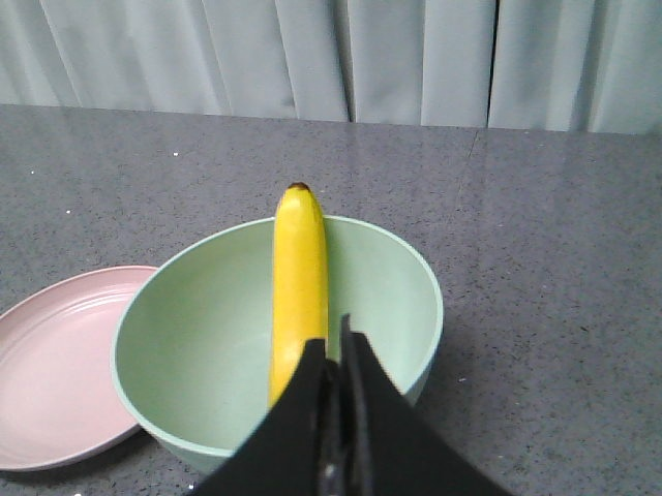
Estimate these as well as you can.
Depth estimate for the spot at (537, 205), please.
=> 21.3 inches
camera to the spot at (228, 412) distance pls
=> 13.8 inches
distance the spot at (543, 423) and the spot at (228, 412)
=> 8.3 inches
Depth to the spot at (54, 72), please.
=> 36.2 inches
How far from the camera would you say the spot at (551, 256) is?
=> 18.6 inches
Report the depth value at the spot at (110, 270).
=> 18.8 inches
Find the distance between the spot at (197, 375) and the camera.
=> 14.2 inches
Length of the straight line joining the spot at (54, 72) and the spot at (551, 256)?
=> 34.8 inches
